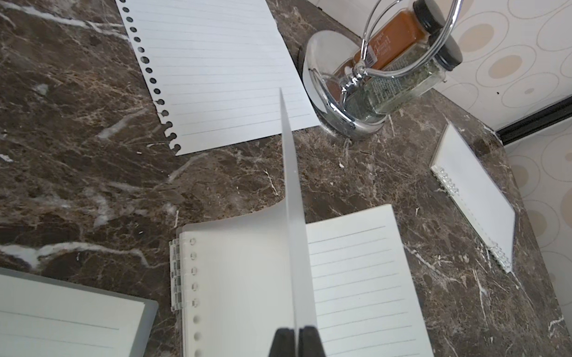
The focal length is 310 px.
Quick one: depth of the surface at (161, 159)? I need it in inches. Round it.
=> About 9 inches.
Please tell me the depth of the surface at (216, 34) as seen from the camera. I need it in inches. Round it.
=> About 12 inches.
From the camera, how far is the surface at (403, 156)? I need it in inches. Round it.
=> About 17 inches.
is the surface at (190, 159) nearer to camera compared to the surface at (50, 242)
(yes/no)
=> No.
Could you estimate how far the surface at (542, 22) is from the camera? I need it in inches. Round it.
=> About 21 inches.
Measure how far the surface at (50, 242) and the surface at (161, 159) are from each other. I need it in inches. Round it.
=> About 3 inches.
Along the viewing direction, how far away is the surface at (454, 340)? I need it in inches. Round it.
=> About 14 inches.
